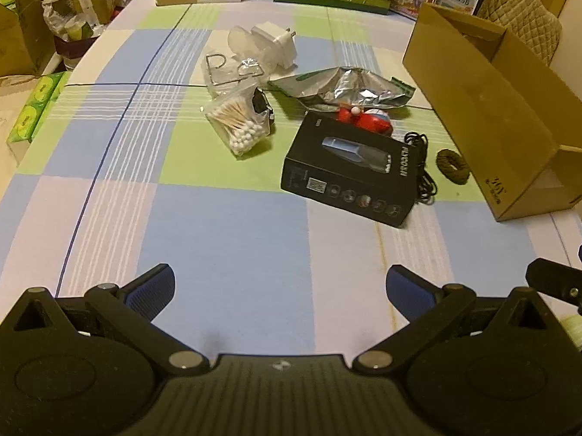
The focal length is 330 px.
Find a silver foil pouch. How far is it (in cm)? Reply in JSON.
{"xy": [346, 90], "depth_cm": 39.6}
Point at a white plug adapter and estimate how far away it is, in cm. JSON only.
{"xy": [274, 44], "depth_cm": 40.2}
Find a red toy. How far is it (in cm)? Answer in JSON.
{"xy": [370, 120], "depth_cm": 34.6}
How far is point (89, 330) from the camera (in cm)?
7.9
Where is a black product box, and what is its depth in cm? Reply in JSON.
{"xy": [354, 174], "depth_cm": 28.4}
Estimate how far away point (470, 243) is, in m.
0.305
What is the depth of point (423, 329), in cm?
7.0
